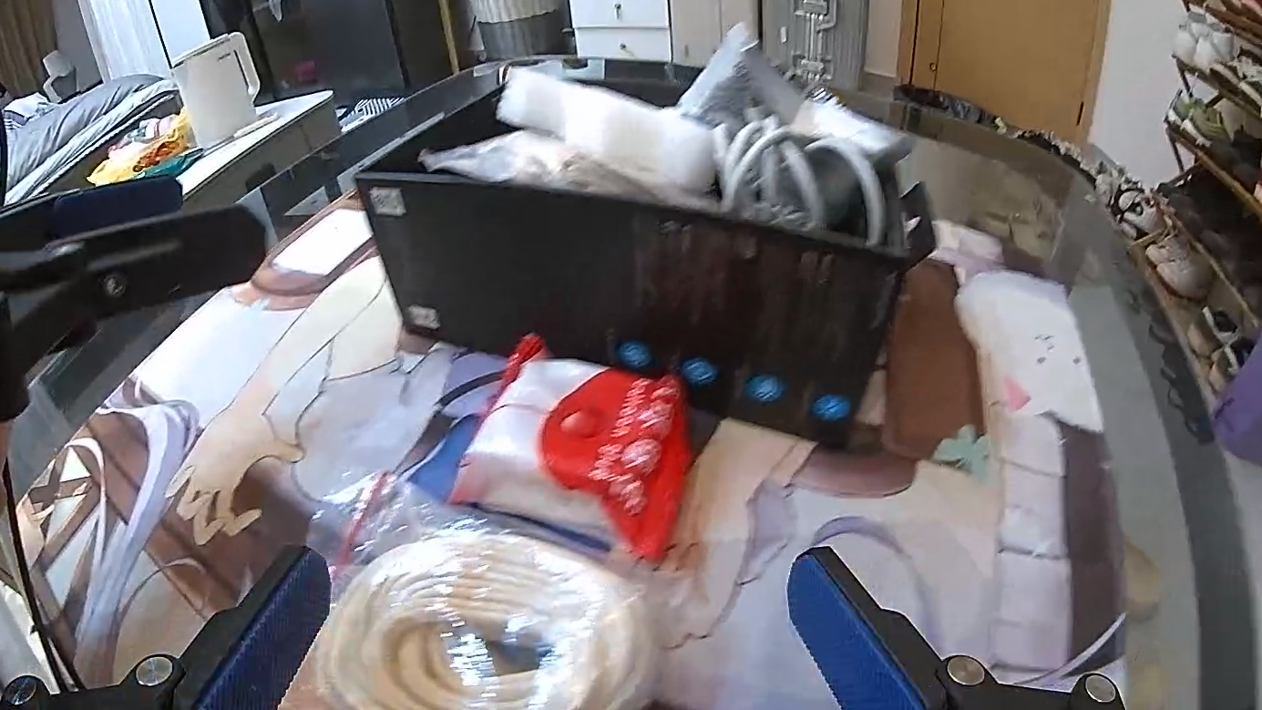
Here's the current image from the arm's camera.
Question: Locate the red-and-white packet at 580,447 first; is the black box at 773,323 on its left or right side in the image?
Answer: right

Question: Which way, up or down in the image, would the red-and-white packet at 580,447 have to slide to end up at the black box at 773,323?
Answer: up

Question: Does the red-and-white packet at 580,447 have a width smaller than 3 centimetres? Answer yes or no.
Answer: no

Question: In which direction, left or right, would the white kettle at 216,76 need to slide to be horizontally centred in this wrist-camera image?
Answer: right

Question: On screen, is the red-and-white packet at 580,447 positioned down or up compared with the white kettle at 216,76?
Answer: down

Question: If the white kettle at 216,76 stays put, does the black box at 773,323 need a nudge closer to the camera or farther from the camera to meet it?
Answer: farther

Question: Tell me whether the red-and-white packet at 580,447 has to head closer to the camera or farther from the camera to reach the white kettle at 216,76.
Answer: farther

